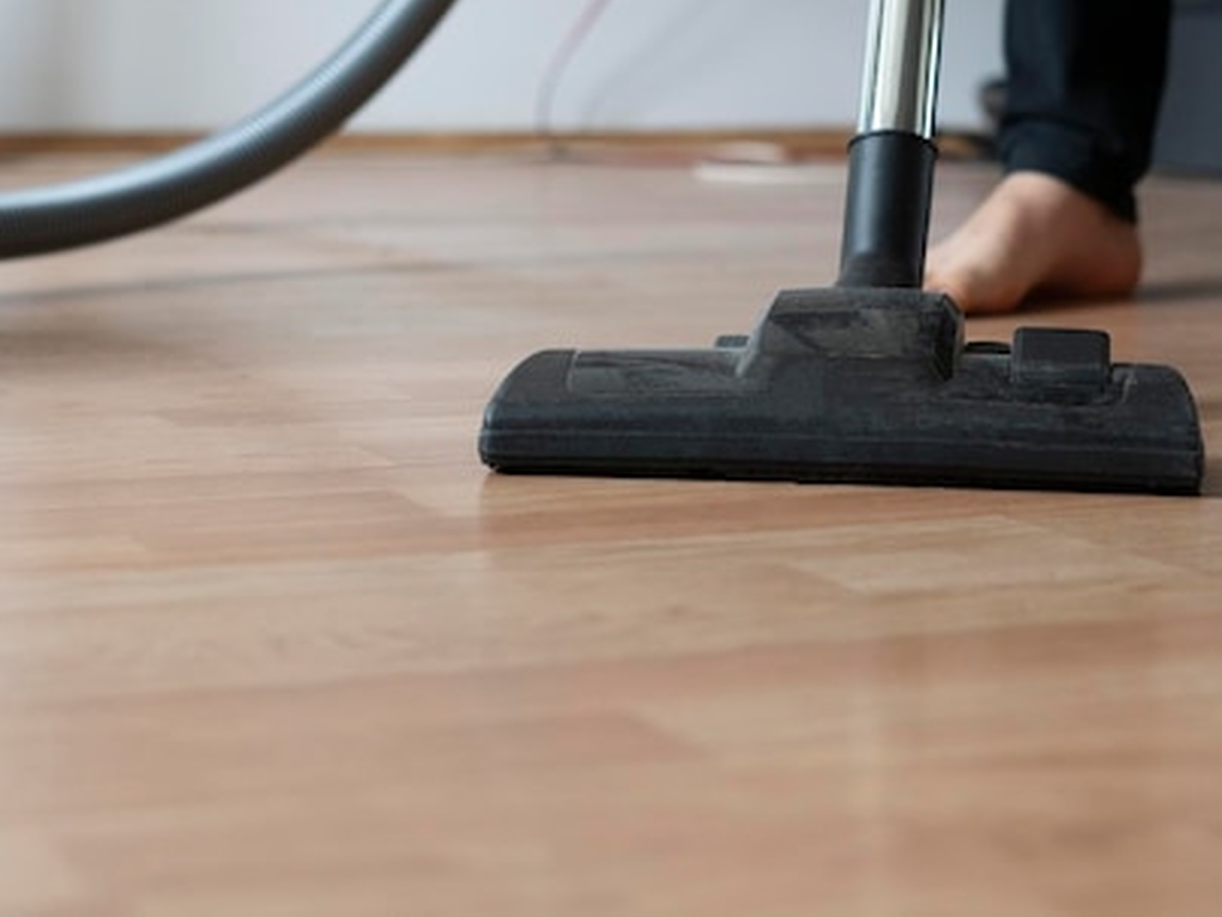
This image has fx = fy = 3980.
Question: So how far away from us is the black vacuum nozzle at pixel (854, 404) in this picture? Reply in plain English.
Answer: Looks like 1.5 m.

